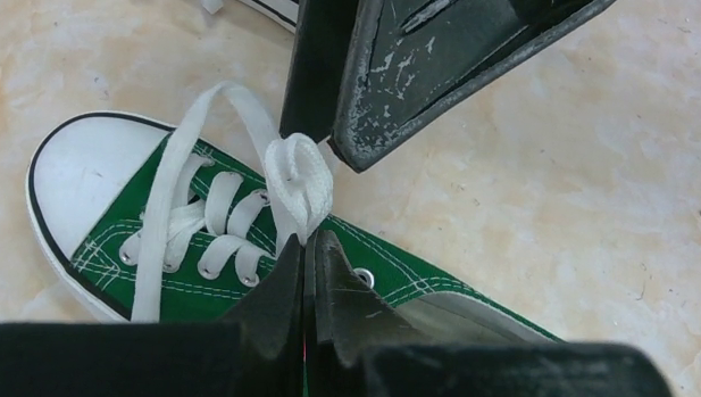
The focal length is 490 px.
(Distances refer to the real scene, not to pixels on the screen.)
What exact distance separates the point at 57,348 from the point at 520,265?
0.250 meters

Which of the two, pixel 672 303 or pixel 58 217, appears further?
pixel 672 303

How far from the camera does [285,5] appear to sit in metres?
0.286

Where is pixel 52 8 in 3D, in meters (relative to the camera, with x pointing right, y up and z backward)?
(-0.191, 0.121, -0.294)

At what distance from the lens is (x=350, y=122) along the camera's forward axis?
0.409ft

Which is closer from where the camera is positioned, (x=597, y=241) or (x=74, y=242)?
(x=74, y=242)

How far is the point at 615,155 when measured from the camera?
29.4 centimetres

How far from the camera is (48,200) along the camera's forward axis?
202 millimetres

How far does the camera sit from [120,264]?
0.195m

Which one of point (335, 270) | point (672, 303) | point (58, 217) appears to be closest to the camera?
point (335, 270)

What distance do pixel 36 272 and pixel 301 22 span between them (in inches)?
6.77

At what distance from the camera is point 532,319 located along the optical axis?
0.245m

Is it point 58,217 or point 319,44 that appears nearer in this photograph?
point 319,44

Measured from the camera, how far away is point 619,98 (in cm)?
31.4

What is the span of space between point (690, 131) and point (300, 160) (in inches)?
10.72

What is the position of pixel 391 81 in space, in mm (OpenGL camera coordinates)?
(10, 30, -127)

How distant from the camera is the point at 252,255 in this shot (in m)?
0.177

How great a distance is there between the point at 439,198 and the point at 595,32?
0.178 m

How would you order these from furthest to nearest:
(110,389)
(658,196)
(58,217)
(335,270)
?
1. (658,196)
2. (58,217)
3. (335,270)
4. (110,389)

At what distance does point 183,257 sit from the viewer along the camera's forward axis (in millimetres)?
190

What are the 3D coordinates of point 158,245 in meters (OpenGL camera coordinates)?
(-0.073, -0.018, -0.182)

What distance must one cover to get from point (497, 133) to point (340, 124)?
0.620 ft

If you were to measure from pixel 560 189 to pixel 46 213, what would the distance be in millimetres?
259
